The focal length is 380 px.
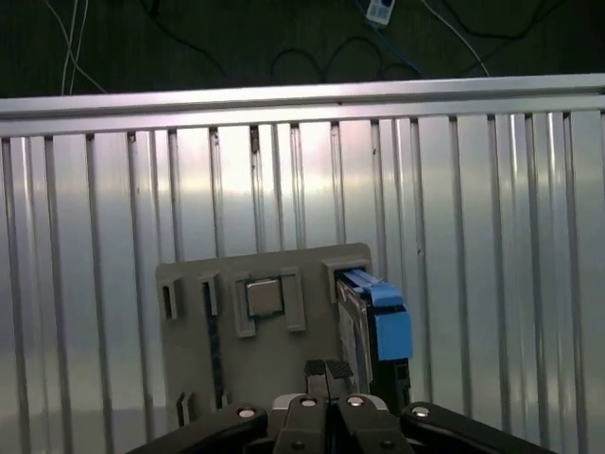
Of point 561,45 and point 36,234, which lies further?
point 561,45

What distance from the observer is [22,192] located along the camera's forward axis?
0.359 m

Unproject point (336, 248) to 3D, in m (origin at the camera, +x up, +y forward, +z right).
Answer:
(-0.015, 0.363, 0.034)

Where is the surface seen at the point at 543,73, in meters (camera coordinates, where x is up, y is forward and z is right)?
(0.532, 1.236, 0.809)

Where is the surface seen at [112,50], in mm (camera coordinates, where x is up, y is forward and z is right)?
(586, 1193, -609)

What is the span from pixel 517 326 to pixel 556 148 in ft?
0.613

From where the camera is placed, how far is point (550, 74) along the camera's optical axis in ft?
4.061

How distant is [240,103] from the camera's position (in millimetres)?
369

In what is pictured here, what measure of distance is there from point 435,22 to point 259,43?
22.87 inches

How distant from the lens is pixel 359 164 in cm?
37.2

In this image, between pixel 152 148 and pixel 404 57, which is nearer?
pixel 152 148

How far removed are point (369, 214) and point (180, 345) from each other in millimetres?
223

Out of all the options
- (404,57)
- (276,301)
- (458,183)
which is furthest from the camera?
(404,57)

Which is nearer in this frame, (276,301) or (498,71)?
(276,301)

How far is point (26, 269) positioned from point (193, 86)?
3.235ft

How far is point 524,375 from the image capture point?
378 millimetres

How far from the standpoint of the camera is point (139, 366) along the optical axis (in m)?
0.364

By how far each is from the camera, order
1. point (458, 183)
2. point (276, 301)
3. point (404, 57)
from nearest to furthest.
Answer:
point (276, 301)
point (458, 183)
point (404, 57)

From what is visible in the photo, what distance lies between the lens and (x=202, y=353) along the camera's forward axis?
0.358 meters

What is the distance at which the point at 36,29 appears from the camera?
1.187 metres

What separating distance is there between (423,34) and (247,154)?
1121mm

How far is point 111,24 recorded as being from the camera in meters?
1.191

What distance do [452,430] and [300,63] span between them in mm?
1258
